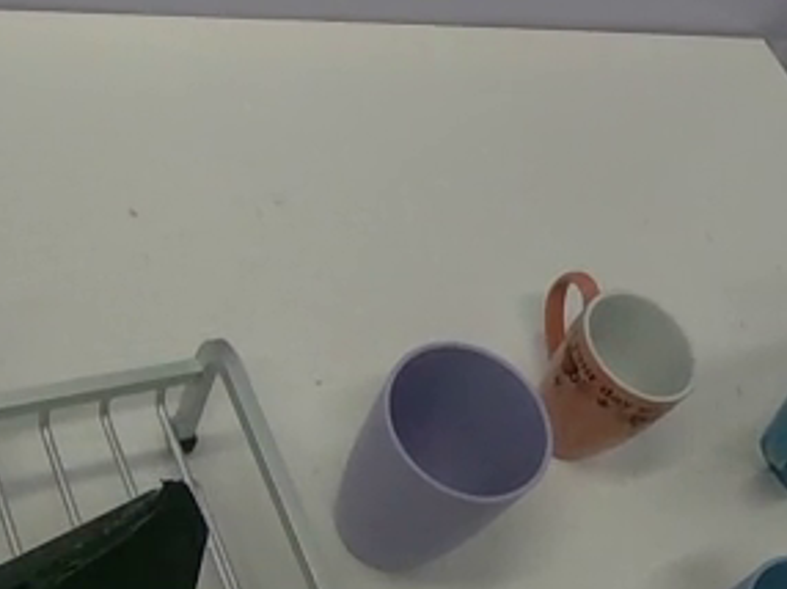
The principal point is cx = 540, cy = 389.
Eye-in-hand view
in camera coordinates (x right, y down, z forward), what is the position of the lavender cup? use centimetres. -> (-4.1, 2.2, 51.4)
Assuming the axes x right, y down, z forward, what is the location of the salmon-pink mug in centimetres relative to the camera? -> (5.5, -0.3, 59.4)
